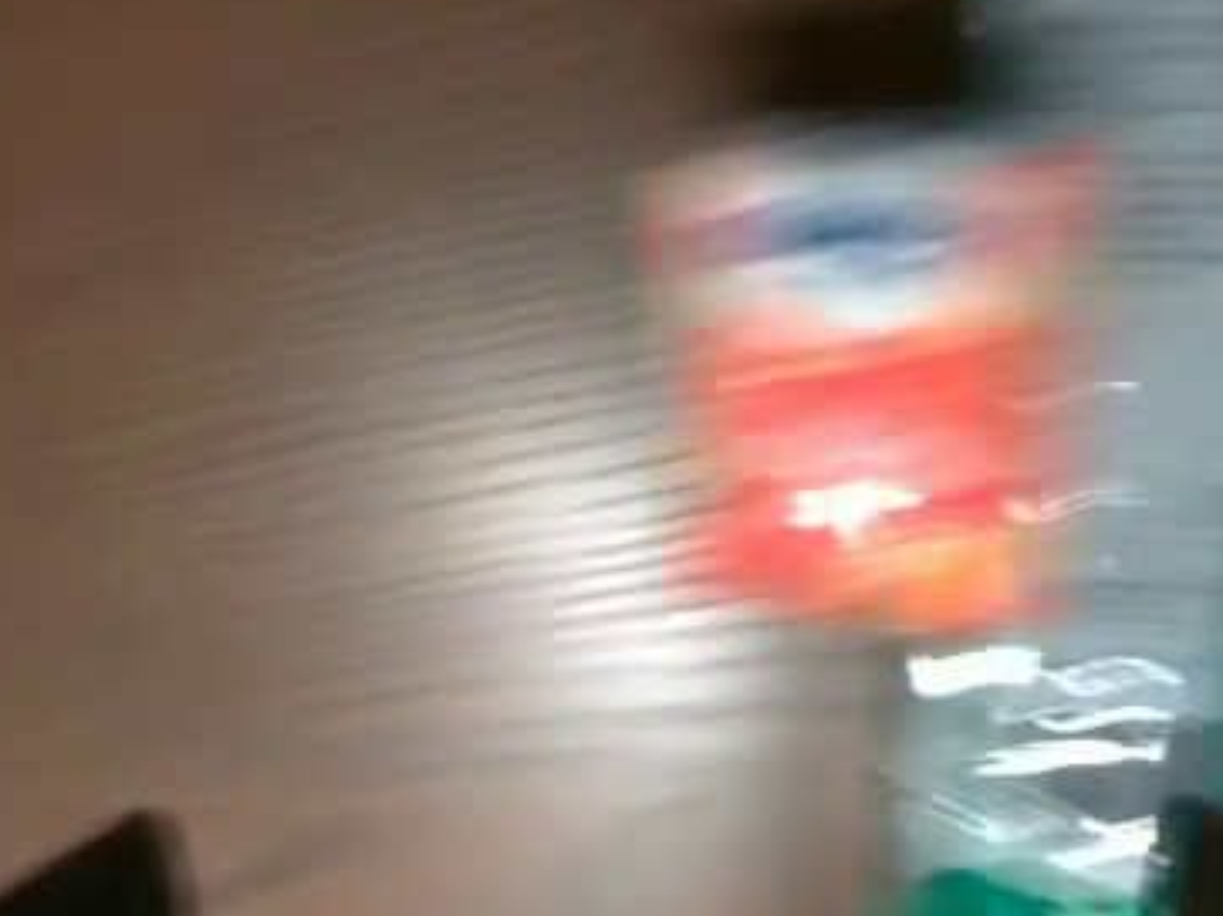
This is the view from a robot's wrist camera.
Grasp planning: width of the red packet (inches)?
~2.0in
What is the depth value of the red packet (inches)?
~5.8in
